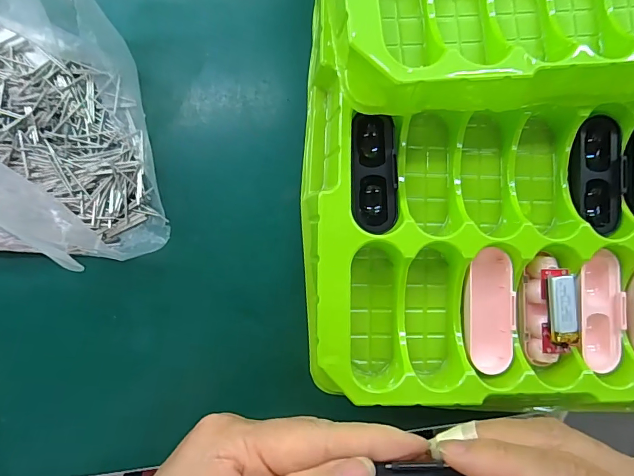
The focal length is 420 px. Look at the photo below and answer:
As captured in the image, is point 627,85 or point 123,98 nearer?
point 627,85

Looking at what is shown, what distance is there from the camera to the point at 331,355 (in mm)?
201

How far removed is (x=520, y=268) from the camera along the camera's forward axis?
0.213m

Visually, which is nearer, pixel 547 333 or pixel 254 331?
pixel 547 333

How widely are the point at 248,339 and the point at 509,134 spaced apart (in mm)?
185

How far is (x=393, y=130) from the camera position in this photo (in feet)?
0.707

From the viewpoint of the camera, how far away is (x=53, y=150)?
8.86 inches

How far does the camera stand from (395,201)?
0.716 feet

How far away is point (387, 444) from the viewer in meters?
0.159

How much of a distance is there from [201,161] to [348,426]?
15.0 centimetres

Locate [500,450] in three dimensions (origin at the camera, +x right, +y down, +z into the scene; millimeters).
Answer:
(68, 78, 149)

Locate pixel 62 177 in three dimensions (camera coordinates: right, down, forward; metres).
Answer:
(-0.131, -0.031, 0.224)

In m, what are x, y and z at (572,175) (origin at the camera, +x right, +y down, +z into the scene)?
(0.143, -0.035, 0.223)

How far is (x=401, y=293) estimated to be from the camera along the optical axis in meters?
0.219

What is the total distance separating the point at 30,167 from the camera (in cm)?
22.2

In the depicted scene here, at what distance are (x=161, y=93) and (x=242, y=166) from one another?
0.056 meters

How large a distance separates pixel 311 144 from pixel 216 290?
0.097 metres

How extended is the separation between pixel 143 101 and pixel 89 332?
0.416ft

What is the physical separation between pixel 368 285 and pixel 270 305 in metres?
0.057

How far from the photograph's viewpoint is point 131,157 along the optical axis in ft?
0.740
